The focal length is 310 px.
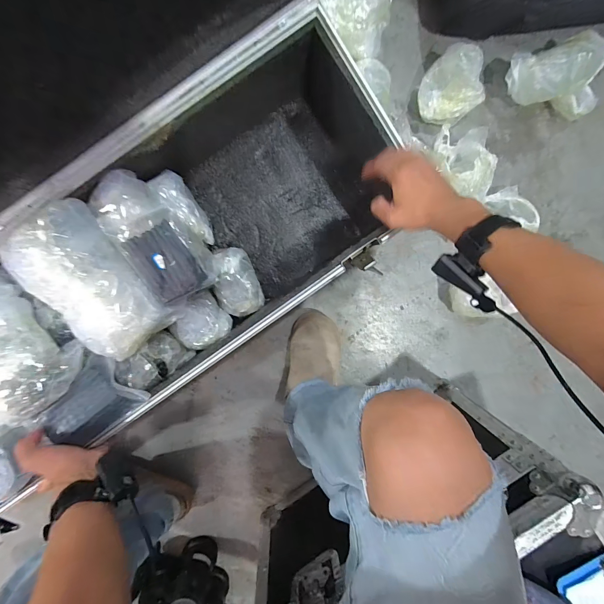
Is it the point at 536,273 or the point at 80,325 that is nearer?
the point at 536,273

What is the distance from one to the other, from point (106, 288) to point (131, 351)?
0.337ft

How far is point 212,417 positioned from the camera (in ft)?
2.453

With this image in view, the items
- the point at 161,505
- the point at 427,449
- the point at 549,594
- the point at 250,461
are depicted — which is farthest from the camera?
the point at 250,461

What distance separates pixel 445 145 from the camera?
0.629 metres

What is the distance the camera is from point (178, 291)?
0.493 meters

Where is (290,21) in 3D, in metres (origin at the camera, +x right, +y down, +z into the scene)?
(-0.018, -0.418, 0.458)

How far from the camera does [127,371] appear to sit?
519 mm

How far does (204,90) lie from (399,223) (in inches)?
14.05

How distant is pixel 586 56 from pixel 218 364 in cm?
98.2

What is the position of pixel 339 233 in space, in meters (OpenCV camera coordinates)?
(0.080, -0.147, 0.662)

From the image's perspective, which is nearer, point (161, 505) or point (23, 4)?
point (23, 4)

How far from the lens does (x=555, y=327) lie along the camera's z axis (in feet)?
0.951

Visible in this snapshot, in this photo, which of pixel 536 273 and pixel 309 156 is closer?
pixel 536 273

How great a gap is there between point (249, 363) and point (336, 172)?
467 millimetres

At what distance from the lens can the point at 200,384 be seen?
722 mm

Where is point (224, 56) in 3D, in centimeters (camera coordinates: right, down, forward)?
(-11.5, -36.5, 45.8)

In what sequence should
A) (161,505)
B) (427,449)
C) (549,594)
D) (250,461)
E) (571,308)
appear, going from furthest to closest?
1. (250,461)
2. (161,505)
3. (549,594)
4. (571,308)
5. (427,449)

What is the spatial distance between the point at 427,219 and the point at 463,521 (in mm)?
324

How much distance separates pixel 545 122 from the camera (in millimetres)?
711

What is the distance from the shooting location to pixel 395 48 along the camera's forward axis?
0.658 metres

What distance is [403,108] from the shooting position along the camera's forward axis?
2.232 ft

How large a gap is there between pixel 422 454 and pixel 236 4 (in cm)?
59.2
